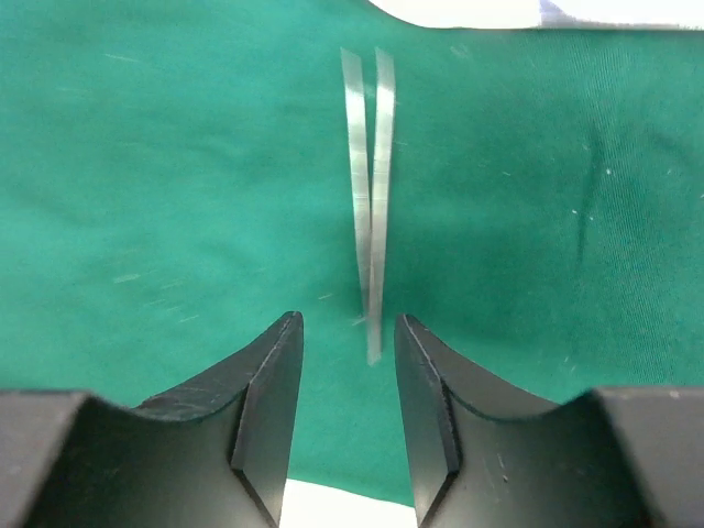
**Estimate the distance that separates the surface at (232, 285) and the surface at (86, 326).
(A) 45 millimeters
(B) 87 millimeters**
(B)

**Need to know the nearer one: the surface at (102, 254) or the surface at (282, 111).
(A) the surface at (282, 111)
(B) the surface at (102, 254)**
(A)

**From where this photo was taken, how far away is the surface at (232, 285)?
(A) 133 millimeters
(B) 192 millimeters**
(B)

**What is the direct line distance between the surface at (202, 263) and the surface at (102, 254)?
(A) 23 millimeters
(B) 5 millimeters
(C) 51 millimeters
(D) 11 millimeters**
(C)

